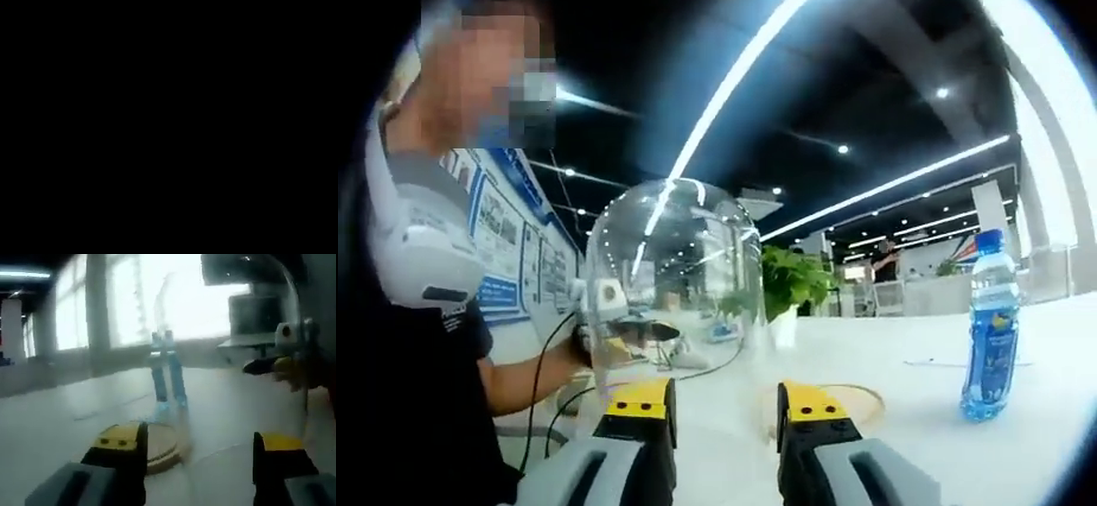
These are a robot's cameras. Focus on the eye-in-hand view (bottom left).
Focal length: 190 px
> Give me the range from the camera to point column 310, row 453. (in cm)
The camera is 21.1 cm from point column 310, row 453.
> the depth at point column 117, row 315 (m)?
The depth is 2.112 m.
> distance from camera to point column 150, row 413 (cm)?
Somewhere near 53.6 cm.
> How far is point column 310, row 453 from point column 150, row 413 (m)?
Around 0.411 m.
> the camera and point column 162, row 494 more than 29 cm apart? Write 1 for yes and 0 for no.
0
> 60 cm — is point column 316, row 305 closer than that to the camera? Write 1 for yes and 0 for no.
0
